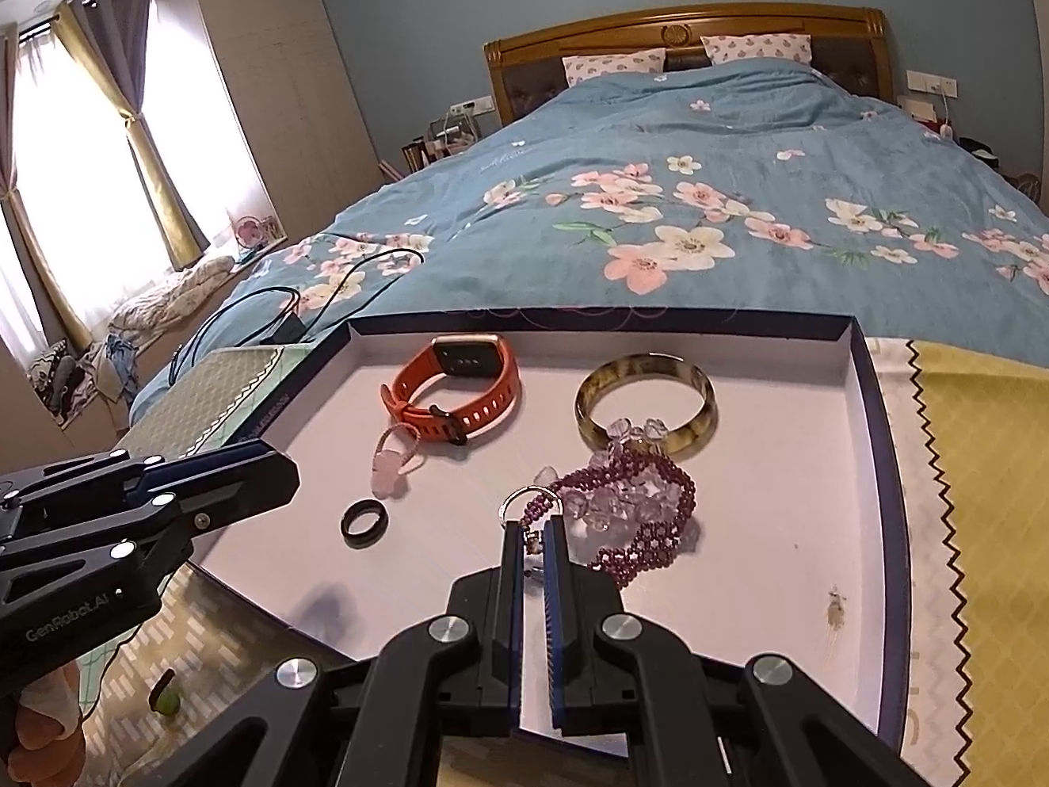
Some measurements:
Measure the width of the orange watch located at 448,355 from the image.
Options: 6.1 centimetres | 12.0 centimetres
6.1 centimetres
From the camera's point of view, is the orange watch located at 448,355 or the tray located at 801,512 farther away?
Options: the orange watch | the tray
the orange watch
